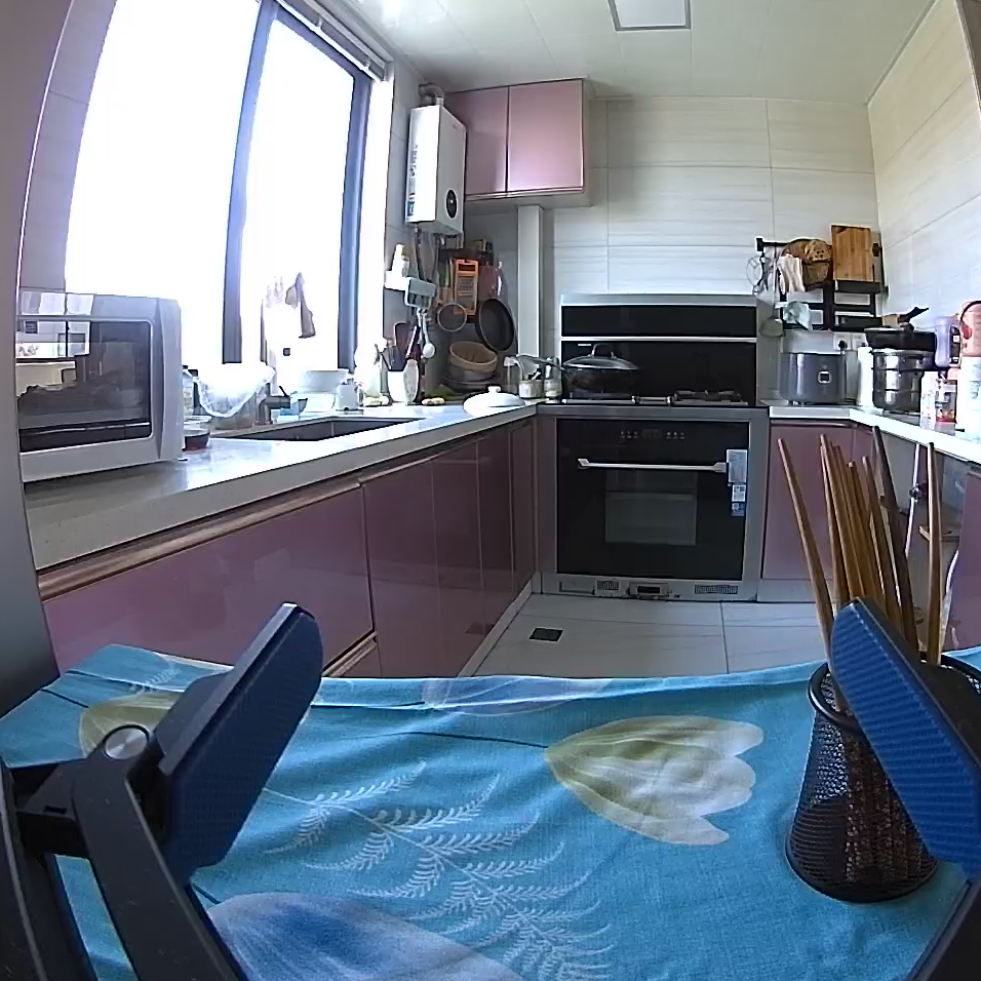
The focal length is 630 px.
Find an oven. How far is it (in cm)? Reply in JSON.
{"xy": [652, 503], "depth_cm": 250.1}
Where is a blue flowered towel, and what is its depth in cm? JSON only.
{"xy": [486, 888], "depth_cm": 23.3}
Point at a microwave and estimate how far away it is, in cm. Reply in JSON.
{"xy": [99, 360], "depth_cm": 68.8}
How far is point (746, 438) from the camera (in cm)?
239.2
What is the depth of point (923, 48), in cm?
184.7
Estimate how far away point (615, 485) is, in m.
2.518
